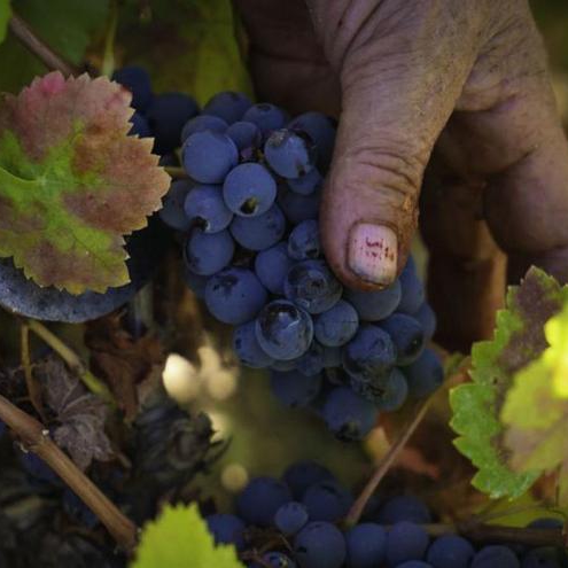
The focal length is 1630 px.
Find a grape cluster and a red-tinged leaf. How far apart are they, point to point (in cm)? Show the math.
Grape cluster: at (285, 257), depth ≈ 40.8 cm
Red-tinged leaf: at (67, 183), depth ≈ 39.4 cm
Gap in the image plane ≈ 5.6 cm
Depth gap = 40.8 - 39.4 = 1.4 cm
Straight-line distance = sqrt(gap in the image plane^2 + depth gap^2) = sqrt(5.6^2 + 1.4^2) = 5.8 cm
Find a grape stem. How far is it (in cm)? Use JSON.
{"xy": [4, 413], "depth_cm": 39.5}
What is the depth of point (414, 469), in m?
0.472
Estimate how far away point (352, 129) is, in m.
0.412
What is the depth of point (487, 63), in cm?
45.8
